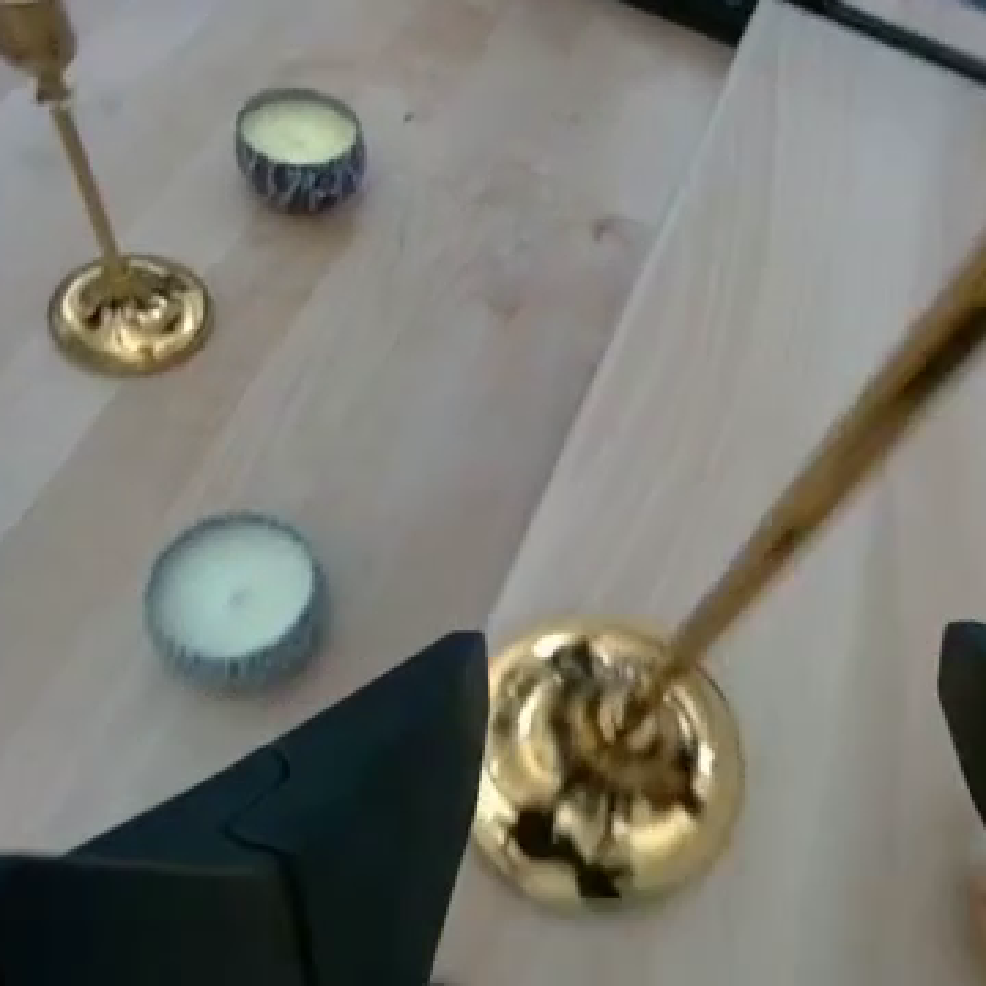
Query: Which edge of the image, right or left, is the gripper closer to than the gold candlestick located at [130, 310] is?
Result: right
Query: If a printer prints this photo starting from its bottom edge, which of the gold candlestick or the white tealight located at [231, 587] gets printed first?
Result: the white tealight
